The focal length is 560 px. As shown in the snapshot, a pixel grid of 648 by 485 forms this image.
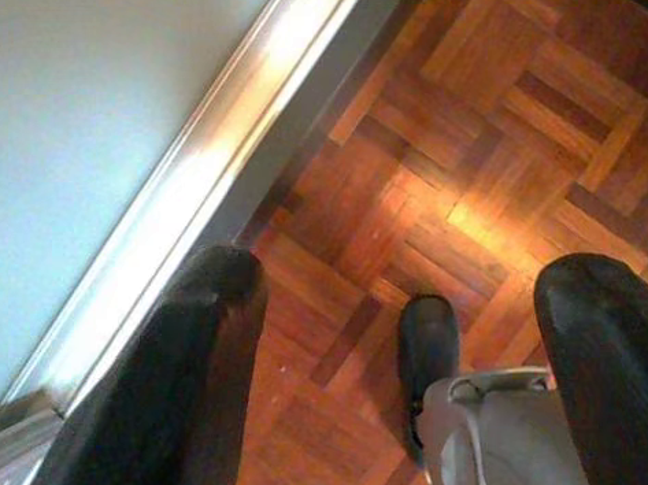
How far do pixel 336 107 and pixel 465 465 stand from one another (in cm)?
41.2

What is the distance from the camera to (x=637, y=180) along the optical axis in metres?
0.625

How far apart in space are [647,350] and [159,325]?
0.205 feet

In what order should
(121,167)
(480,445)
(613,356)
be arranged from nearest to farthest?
(613,356)
(480,445)
(121,167)

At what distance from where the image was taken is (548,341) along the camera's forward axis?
0.099 m

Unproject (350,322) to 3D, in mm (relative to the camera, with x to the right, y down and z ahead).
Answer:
(31, 96, 659)

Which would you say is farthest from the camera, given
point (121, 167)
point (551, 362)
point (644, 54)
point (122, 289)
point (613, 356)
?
point (644, 54)

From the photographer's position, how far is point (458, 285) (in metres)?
0.647

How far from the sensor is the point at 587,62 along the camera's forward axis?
0.633 metres

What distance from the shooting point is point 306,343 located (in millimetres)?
663

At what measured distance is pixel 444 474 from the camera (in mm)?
347

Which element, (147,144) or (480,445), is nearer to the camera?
(480,445)

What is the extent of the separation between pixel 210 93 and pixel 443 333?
0.350 metres

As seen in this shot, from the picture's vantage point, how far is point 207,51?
470mm

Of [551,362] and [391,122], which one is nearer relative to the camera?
[551,362]

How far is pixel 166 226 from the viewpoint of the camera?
52.2 centimetres

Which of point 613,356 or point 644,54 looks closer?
point 613,356

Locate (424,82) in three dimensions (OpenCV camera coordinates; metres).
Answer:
(0.119, -0.190, 0.654)

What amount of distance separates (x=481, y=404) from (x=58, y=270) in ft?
1.133

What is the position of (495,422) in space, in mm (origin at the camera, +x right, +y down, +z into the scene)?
(86, 91, 272)

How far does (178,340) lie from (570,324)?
0.060 m

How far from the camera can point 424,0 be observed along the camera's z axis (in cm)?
65.5

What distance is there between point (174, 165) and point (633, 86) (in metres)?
0.525
